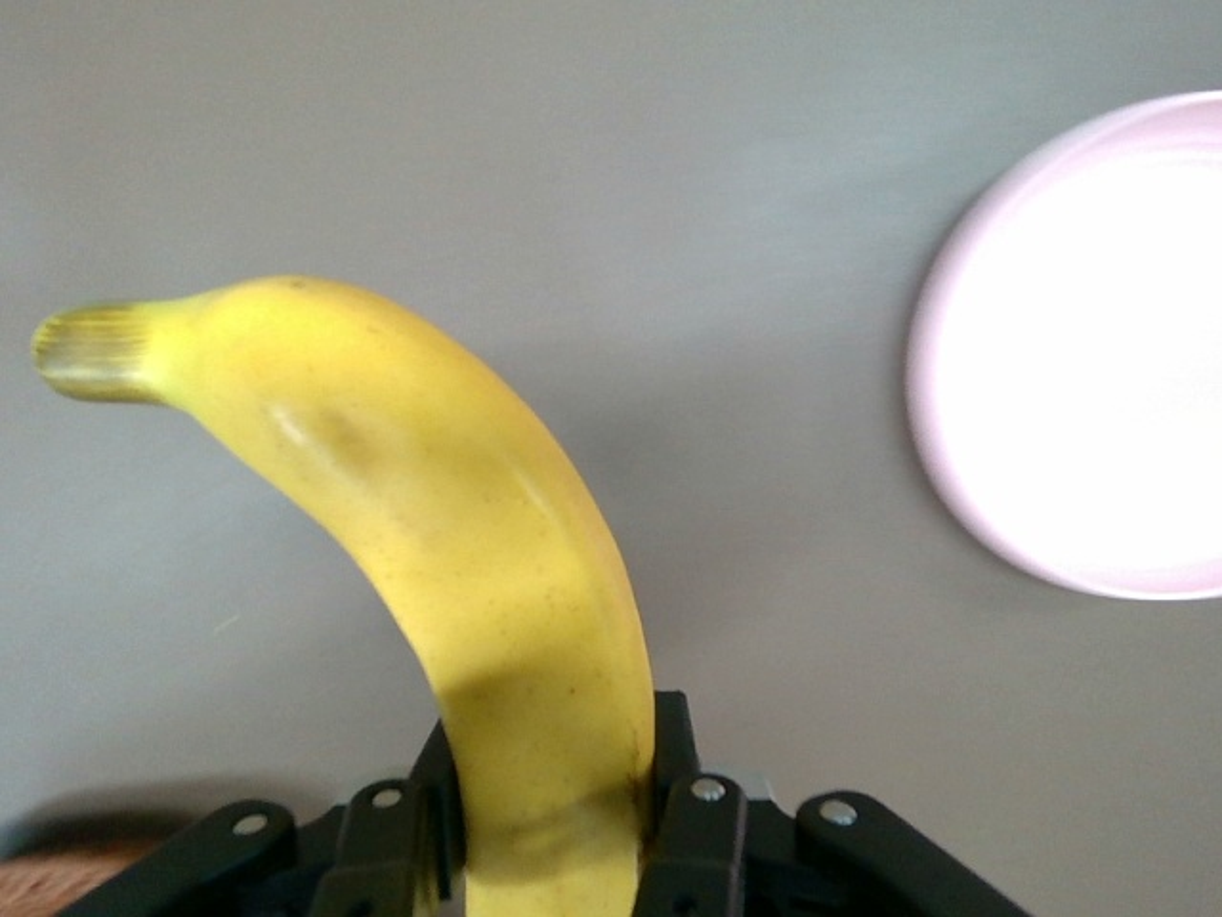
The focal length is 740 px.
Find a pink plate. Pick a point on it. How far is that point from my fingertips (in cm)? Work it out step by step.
Where the fingertips would meet: pixel (566, 730), depth ≈ 16.4 cm
Pink plate: pixel (1066, 342), depth ≈ 30.9 cm
Ahead = object depth - fingertip depth = 30.9 - 16.4 = 14.5 cm
Right of the fingertips ≈ 20.1 cm
Down from the fingertips ≈ -11.0 cm
Straight-line distance = √(ahead² + right² + down²) = √(14.5² + 20.1² + (-11.0)²) = 27.1 cm
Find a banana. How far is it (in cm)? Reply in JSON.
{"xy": [329, 386], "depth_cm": 11.2}
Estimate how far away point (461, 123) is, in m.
0.336
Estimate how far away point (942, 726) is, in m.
0.358
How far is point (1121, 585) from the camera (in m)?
0.317
